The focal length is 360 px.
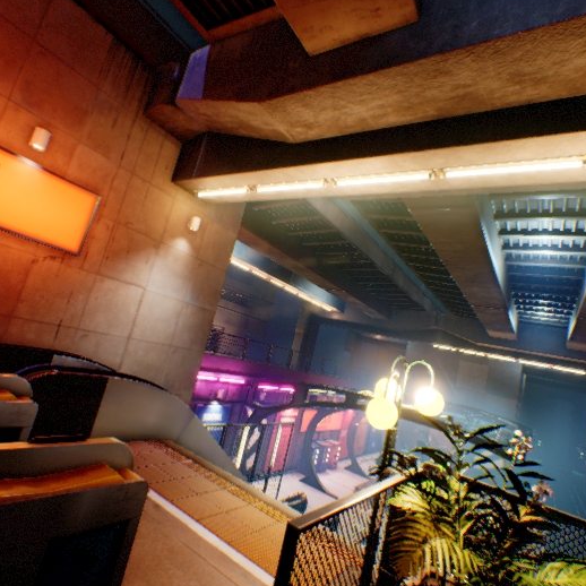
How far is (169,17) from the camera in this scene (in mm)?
10441

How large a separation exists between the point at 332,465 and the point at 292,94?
28909mm

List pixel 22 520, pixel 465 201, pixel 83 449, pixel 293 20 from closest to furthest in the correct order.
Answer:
pixel 22 520 → pixel 83 449 → pixel 293 20 → pixel 465 201

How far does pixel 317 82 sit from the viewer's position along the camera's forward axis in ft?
21.7

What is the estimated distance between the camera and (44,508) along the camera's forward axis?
1834 millimetres

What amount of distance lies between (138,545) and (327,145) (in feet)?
25.0

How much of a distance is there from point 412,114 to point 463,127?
0.94 m

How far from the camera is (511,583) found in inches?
102

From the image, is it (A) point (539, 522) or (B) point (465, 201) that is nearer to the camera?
(A) point (539, 522)

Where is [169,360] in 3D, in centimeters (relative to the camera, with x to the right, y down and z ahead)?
(-403, 216, 1177)

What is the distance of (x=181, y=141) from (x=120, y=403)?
8.45 metres

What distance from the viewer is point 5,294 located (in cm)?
799

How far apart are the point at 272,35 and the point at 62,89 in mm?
5126

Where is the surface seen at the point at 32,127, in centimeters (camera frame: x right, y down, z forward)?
(-591, -376, 802)

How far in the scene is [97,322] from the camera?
32.0 ft

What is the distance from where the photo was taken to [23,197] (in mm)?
7883

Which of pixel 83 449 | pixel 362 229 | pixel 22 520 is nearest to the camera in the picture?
pixel 22 520

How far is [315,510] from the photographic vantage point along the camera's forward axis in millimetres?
2001

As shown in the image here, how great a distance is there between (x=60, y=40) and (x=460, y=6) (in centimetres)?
865

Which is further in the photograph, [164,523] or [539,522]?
[164,523]

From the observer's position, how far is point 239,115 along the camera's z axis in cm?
846

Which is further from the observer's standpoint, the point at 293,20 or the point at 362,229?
the point at 362,229

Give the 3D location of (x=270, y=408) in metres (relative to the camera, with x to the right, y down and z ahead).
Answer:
(-1.20, 6.18, 19.58)
